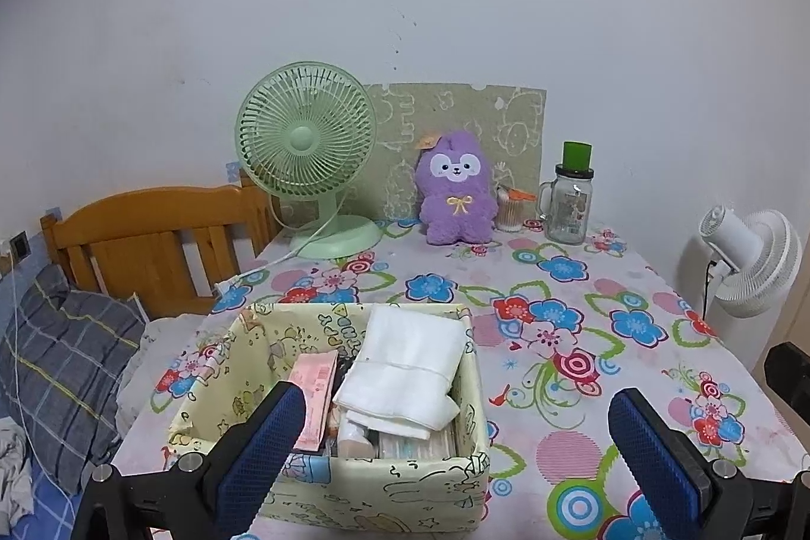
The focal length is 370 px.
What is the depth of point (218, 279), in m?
0.776
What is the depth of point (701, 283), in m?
0.931
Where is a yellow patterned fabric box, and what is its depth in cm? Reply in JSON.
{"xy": [363, 494], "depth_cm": 17.6}
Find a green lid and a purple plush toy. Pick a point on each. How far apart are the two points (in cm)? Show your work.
Green lid: pixel (577, 153), depth ≈ 60.8 cm
Purple plush toy: pixel (452, 175), depth ≈ 64.5 cm
Difference across the image ≈ 23.0 cm
Depth difference = 64.5 − 60.8 = 3.7 cm
Straight-line distance = √(difference across the image² + depth difference²) = √(23.0² + 3.7²) = 23.3 cm
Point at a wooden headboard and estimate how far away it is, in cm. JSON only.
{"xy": [145, 263], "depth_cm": 72.5}
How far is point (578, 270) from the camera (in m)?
0.582
